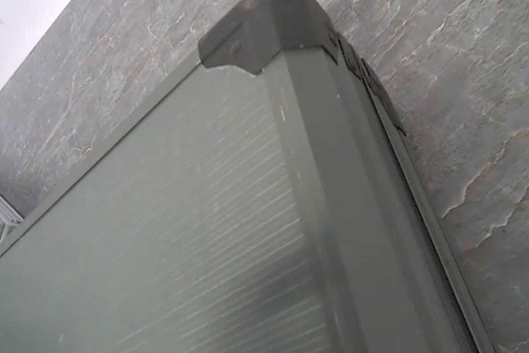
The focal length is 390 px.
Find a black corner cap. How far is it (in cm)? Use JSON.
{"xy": [277, 20], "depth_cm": 14.4}
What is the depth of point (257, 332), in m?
0.117
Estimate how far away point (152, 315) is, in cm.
14.7
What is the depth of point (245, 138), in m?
0.138
